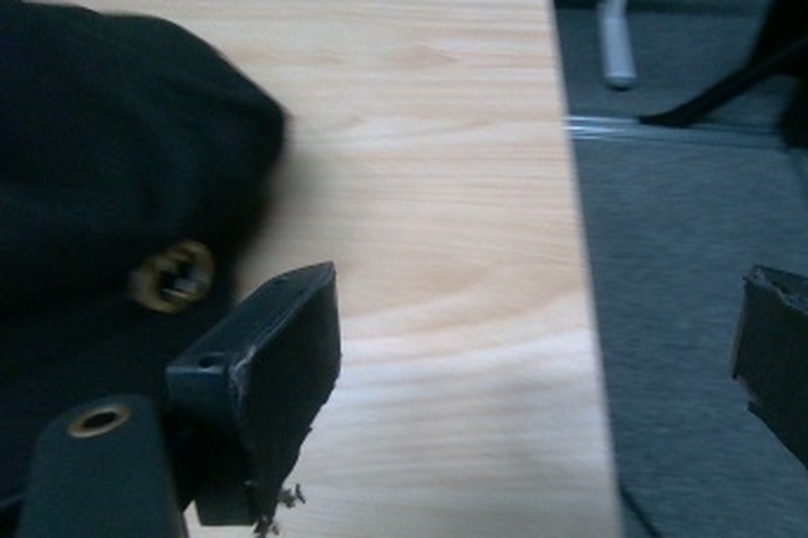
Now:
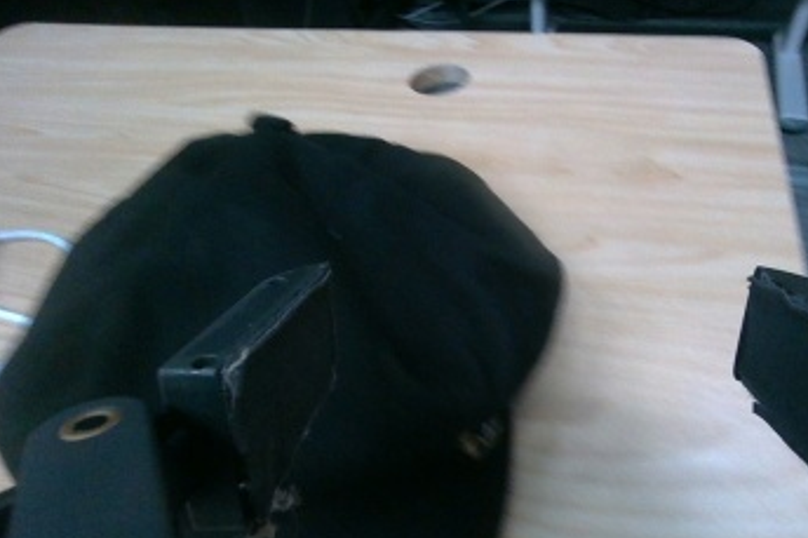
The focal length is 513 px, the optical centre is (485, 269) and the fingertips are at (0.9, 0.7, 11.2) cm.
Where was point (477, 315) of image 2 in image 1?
[152, 143]
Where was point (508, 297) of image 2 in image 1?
[197, 126]
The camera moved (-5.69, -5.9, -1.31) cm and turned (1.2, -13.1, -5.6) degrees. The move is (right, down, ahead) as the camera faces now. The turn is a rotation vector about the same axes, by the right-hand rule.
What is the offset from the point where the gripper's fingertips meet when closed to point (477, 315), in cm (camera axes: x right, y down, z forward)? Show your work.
Match in image 1: (152, 143)
Lens distortion: small
Without the rotation = (152, 143) rotated by (-1.2, 13.1, 5.6) degrees = (312, 144)
Disparity in y = 144 - 315 = -171 px
Pixels from centre = 144 - 269 = -125 px
Depth = (focal length * move down - pixels from centre * move ahead) / disparity = (513 * (-5.9) - (-125) * (-1.31)) / (-171) = (-3026.7 - 163.75) / (-171) = -3190.45 / (-171) = 18.7 cm
Right of the camera = (x - centre x) * depth / focal length = (477 - 485) * 18.7 / 513 = -0.3 cm
Down from the camera = (y - centre y) * depth / focal length = (315 - 269) * 18.7 / 513 = 1.7 cm
Offset = (right, down, depth) - fingertips = (-0.3, 1.7, 18.7) - (0.9, 0.7, 11.2) = (-1.2, 1.0, 7.5) cm
Is that point where the fingertips would close? no
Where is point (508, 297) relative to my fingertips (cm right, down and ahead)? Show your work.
Match in image 1: (197, 126)
Lens distortion: small
Without the rotation = (197, 126) rotated by (-1.2, 13.1, 5.6) degrees = (350, 130)
Disparity in y = 130 - 297 = -167 px
Pixels from centre = 130 - 269 = -139 px
Depth = (focal length * move down - pixels from centre * move ahead) / disparity = (513 * (-5.9) - (-139) * (-1.31)) / (-167) = (-3026.7 - 182.09) / (-167) = -3208.79 / (-167) = 19.2 cm
Right of the camera = (x - centre x) * depth / focal length = (508 - 485) * 19.2 / 513 = 0.9 cm
Down from the camera = (y - centre y) * depth / focal length = (297 - 269) * 19.2 / 513 = 1.0 cm
Offset = (right, down, depth) - fingertips = (0.9, 1.0, 19.2) - (0.9, 0.7, 11.2) = (0.0, 0.3, 8.0) cm
Is that point where the fingertips would close? no
